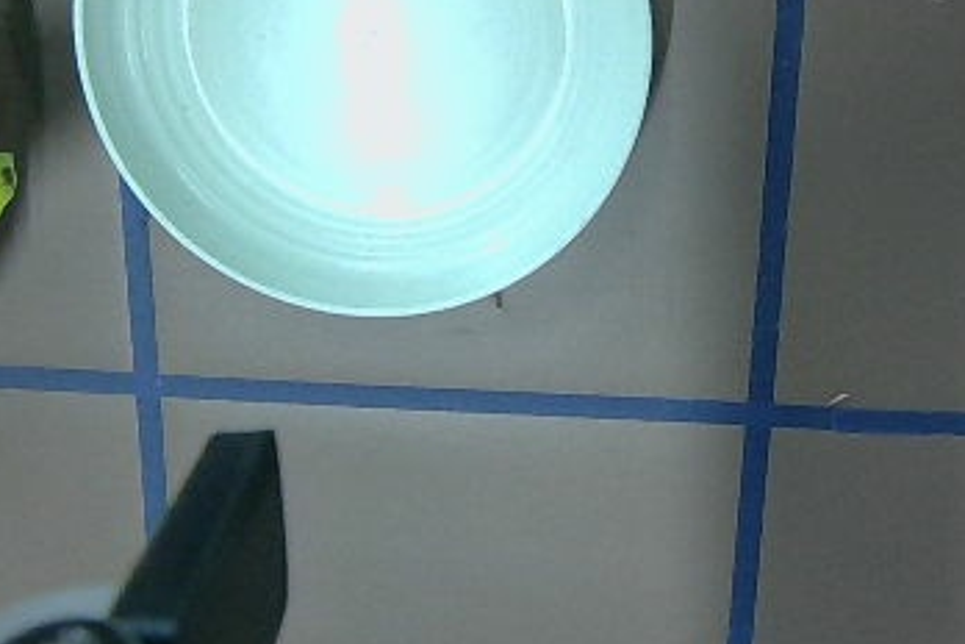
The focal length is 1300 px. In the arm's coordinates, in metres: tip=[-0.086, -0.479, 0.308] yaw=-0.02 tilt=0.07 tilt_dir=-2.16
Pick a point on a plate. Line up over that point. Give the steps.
Plate: at (367, 29)
Spot straight below the gripper: (660, 20)
Error right in the image ≈ -0.103 m
Error up in the image ≈ -0.001 m
Image right, in the arm's axes = (cos(yaw), sin(yaw)) = (cos(-0.02), sin(-0.02)) = (1.000, -0.020)
Image up, in the arm's axes = (-sin(yaw), cos(yaw)) = (0.020, 1.000)
Move = error right · image right + error up · image up = -0.103 · (1.000, -0.020) + (-0.001) · (0.020, 1.000) = (-0.103, 0.001) m
New position = tip + move = (-0.086, -0.479) + (-0.103, 0.001) = (-0.189, -0.478) m
Distance to move = √((-0.103)² + 0.001²) = 0.103 m
Lined up before moving (within 0.02 m)? 0.103 ≥ 0.02, so no
